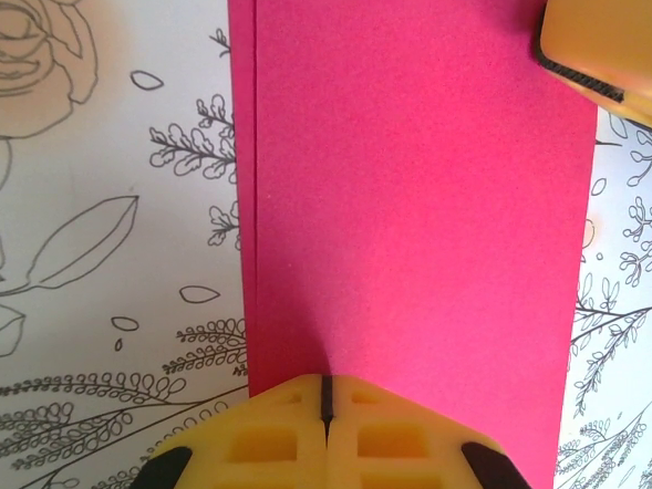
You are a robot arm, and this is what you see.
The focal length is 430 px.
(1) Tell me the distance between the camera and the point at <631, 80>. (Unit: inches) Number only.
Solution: 2.9
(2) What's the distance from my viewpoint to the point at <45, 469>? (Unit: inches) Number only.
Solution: 2.9
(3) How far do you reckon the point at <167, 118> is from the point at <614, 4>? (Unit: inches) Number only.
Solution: 3.1
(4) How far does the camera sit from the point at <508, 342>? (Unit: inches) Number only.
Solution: 4.7
